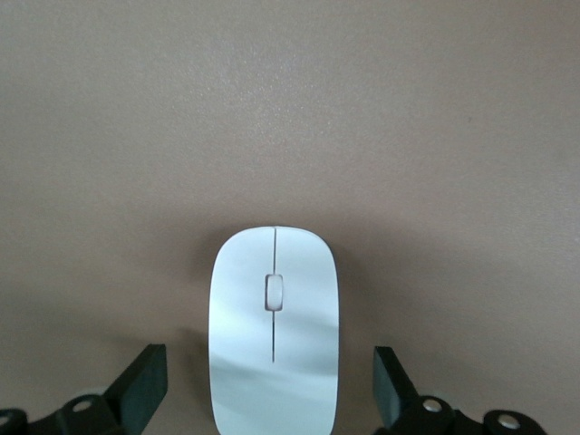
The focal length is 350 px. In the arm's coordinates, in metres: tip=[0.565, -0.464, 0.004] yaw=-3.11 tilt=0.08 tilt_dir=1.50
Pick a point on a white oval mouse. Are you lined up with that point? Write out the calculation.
White oval mouse: at (275, 285)
Spot straight below the gripper: (270, 354)
Error right in the image ~ 0.003 m
Error up in the image ~ 0.034 m
Image right, in the arm's axes = (cos(yaw), sin(yaw)) = (cos(-3.11), sin(-3.11)) = (-1.000, -0.032)
Image up, in the arm's axes = (-sin(yaw), cos(yaw)) = (0.032, -1.000)
Move = error right * image right + error up * image up = 0.003 * (-1.000, -0.032) + 0.034 * (0.032, -1.000) = (-0.002, -0.034) m
Target = tip + move = (0.565, -0.464) + (-0.002, -0.034) = (0.563, -0.498) m
Length of the move = sqrt((-0.002)**2 + (-0.034)**2) = 0.034 m
Lined up (within 0.02 m)? 0.034 >= 0.02, so no
